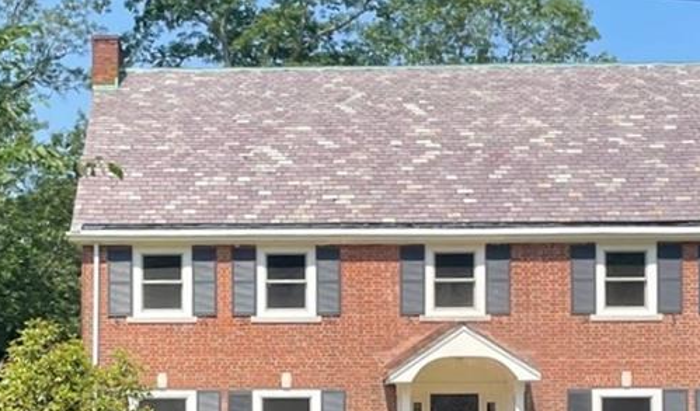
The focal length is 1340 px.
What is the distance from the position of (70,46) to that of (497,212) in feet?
64.8

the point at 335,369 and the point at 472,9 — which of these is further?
the point at 472,9

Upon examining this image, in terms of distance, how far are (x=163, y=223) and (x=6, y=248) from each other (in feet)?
41.6

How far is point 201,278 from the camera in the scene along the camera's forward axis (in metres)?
24.2

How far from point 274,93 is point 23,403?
9197 millimetres

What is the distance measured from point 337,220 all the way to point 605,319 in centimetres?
514

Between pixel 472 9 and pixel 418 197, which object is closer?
pixel 418 197

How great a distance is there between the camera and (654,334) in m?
24.2

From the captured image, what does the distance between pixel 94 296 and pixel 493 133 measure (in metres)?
8.49

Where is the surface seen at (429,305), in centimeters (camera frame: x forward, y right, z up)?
(2432, 145, -181)

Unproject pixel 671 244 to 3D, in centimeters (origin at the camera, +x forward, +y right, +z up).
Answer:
(2445, 578, -72)

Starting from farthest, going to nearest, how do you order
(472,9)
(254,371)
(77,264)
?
(472,9)
(77,264)
(254,371)

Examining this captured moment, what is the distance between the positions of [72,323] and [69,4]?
9.70 metres

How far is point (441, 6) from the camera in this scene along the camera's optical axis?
47242 millimetres

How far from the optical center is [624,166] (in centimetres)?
2570

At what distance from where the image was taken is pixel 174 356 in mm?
24034

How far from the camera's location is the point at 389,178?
2530cm

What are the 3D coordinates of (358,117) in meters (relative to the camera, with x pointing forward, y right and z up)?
(27.32, 0.16, 1.78)

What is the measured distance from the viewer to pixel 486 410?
2469 centimetres

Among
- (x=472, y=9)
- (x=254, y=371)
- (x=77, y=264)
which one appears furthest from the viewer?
(x=472, y=9)

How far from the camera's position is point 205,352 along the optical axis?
24035 millimetres

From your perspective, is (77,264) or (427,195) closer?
(427,195)

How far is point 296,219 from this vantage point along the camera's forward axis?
2431cm
